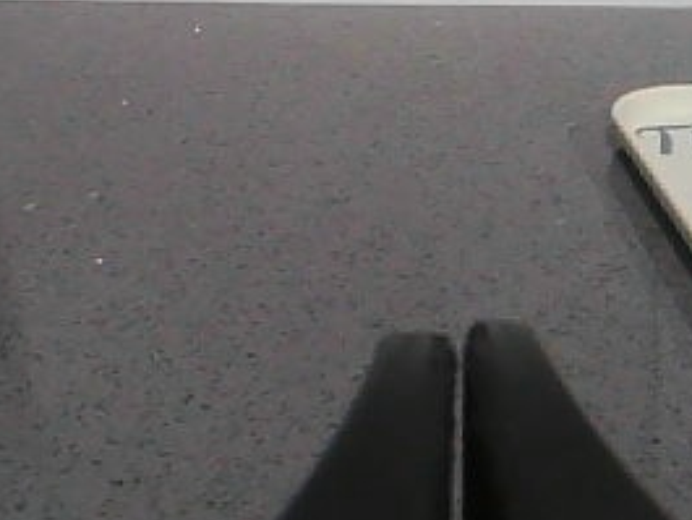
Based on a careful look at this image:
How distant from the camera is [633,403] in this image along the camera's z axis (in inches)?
13.81

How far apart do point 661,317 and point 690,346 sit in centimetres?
1.9

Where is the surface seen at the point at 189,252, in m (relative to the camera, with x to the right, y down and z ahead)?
(-0.051, -0.003, 0.430)

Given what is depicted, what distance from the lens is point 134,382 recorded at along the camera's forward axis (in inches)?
14.12

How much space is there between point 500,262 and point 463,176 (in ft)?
0.236

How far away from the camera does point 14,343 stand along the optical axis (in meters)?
0.377

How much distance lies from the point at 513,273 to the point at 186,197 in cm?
12.5

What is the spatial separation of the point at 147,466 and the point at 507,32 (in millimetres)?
391

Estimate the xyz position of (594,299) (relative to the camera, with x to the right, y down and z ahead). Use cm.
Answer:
(7.8, 1.2, 40.3)

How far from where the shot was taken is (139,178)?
48.4 centimetres

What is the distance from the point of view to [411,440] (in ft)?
0.311

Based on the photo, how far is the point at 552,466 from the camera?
0.091m

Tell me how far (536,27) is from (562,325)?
1.013 ft

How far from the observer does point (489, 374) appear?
4.13 inches

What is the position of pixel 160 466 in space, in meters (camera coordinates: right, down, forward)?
(-0.044, 0.049, 0.326)

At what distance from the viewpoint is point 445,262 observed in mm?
426

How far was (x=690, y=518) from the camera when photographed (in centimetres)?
30.7
